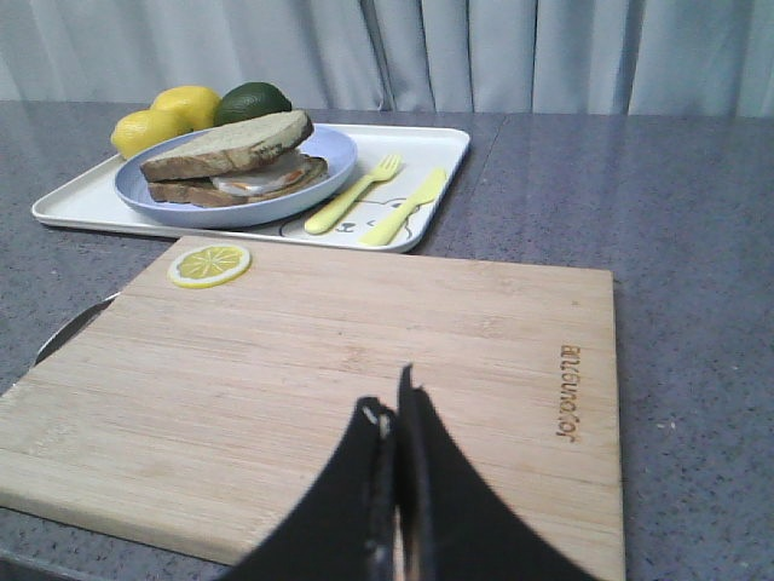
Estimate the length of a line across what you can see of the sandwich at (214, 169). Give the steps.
Actual size ≈ 13.7 cm
Endpoints: (149, 185), (297, 150)
Size in the image = sqrt((297 - 149)^2 + (185 - 150)^2) = 152 px
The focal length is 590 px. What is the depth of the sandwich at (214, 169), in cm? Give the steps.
Distance = focal length * actual size / size in the image = 590 * 13.7 / 152 = 53.2 cm
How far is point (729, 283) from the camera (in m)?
0.41
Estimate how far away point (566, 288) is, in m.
0.38
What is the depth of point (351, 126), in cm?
69.0
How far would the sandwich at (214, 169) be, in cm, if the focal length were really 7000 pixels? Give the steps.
Distance = focal length * actual size / size in the image = 7000 * 13.7 / 152 = 630.9 cm
